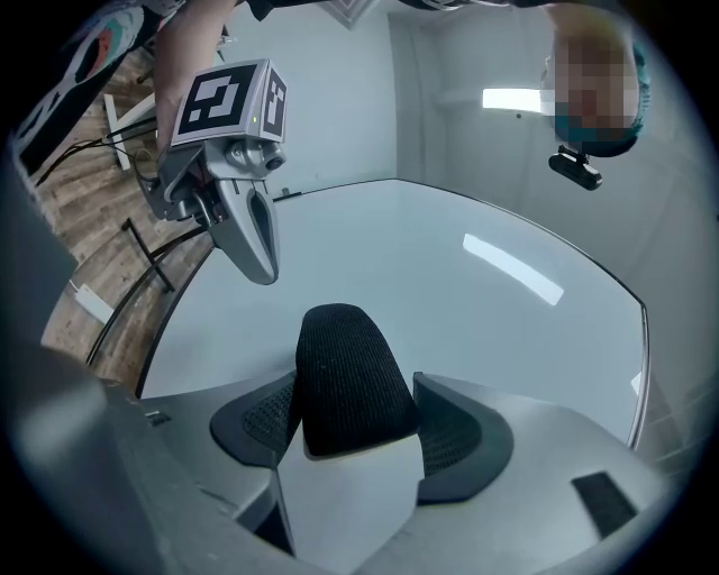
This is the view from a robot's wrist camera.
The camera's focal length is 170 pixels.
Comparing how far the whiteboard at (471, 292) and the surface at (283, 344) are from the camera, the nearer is the surface at (283, 344).
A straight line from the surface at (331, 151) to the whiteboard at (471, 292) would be 2019 mm long.
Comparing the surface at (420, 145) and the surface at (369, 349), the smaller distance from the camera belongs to the surface at (369, 349).
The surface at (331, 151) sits 1516 mm from the camera.
